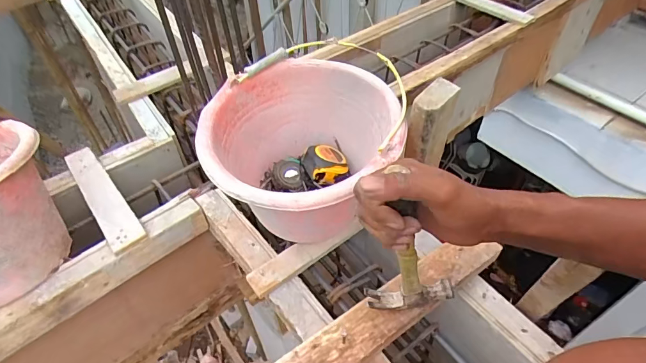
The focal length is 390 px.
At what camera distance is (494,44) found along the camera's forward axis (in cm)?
104.6

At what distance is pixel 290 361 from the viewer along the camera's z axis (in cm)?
49.1

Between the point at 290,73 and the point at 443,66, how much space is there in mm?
523

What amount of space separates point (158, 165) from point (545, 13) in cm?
118.0

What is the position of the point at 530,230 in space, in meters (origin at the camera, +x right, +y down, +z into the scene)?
(0.175, 0.041, 0.333)

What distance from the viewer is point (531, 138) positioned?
1.96 meters

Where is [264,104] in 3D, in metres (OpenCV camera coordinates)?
(-0.096, -0.126, 0.646)

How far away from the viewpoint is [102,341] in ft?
2.58

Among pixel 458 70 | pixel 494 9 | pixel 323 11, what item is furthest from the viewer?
pixel 323 11

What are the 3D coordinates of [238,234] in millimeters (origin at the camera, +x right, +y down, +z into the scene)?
(-146, 91, 679)

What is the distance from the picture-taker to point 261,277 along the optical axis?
2.020 feet

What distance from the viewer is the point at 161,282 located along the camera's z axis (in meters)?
0.82

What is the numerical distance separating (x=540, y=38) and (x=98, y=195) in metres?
1.38

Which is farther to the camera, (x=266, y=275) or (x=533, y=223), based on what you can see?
(x=266, y=275)

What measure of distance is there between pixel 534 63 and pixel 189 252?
1.36 metres

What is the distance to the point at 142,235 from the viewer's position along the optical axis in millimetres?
652

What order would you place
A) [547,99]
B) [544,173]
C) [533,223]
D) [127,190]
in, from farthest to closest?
[544,173], [547,99], [127,190], [533,223]

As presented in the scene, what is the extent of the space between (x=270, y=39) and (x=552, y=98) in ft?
6.14

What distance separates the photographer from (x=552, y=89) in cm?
160.1

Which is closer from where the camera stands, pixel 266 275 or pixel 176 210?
pixel 266 275

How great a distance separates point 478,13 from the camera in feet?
4.07

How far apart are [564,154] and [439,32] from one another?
1176 mm
